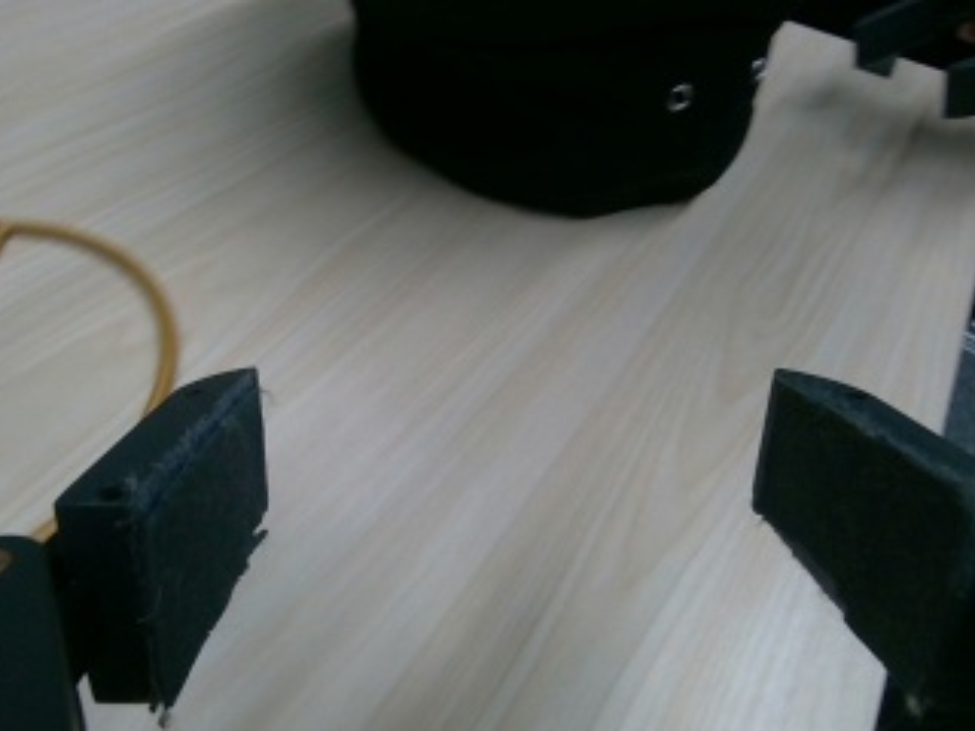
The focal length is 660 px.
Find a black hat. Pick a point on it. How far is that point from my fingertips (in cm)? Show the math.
Where the fingertips would meet: at (510, 409), depth: about 11.4 cm
Black hat: at (574, 108), depth: about 25.3 cm
Ahead = object depth - fingertip depth = 25.3 - 11.4 = 13.9 cm
Right of the fingertips: about 3.6 cm
Down from the fingertips: about -10.7 cm
Distance = sqrt(ahead^2 + right^2 + down^2) = sqrt(13.9^2 + 3.6^2 + (-10.7)^2) = 17.9 cm
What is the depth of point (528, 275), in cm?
26.9
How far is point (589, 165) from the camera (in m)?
0.27
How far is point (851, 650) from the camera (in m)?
0.18
